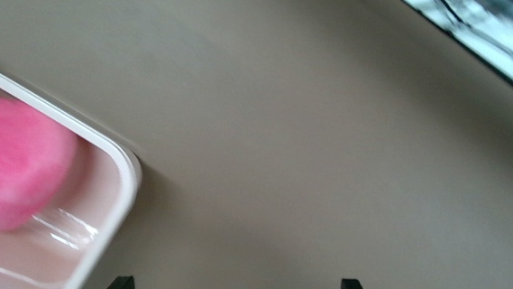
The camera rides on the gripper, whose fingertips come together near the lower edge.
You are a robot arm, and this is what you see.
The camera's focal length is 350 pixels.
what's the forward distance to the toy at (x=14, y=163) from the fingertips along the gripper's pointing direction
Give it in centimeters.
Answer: 30.7 centimeters
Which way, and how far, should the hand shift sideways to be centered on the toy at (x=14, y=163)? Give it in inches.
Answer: 12.6 inches to the left
